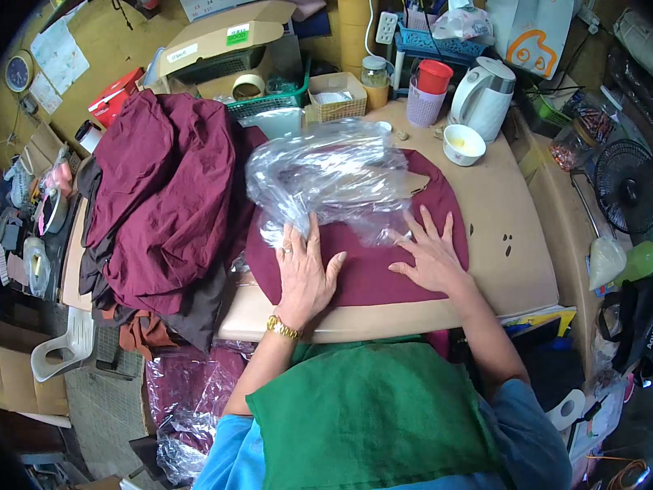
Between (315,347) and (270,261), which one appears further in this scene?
(315,347)

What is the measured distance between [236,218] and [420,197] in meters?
0.350

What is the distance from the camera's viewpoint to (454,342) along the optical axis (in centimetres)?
57.2

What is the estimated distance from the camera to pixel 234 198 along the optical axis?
17.39 inches

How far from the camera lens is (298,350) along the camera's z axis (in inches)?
18.84

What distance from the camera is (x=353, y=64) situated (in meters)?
0.617

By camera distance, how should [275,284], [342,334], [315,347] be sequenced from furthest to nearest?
1. [315,347]
2. [342,334]
3. [275,284]

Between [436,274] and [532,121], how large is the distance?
0.703m

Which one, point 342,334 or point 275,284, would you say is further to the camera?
point 342,334

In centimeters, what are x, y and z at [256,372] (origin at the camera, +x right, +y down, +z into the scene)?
(-10.7, 19.0, 33.2)

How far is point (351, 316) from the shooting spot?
437 millimetres

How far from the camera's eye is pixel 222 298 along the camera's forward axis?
16.15 inches

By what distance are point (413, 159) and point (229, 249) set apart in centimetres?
40.0

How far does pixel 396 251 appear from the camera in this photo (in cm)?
43.8

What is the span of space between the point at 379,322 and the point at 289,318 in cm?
17.1

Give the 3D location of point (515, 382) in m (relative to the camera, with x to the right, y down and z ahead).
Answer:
(0.264, 0.195, 0.238)

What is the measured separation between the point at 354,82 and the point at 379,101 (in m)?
0.088

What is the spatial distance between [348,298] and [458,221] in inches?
10.23

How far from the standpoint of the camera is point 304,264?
374 millimetres

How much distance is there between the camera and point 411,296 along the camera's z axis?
405mm

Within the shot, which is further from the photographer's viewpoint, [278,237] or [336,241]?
[336,241]

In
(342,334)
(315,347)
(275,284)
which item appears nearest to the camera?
(275,284)

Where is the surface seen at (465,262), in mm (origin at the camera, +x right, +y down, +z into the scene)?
(255, 31, 412)
